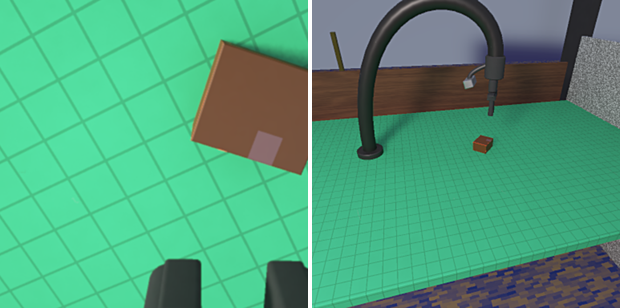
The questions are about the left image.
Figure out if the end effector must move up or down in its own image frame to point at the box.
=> Up.
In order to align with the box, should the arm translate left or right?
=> Right.
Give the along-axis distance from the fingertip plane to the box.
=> 0.12 m.
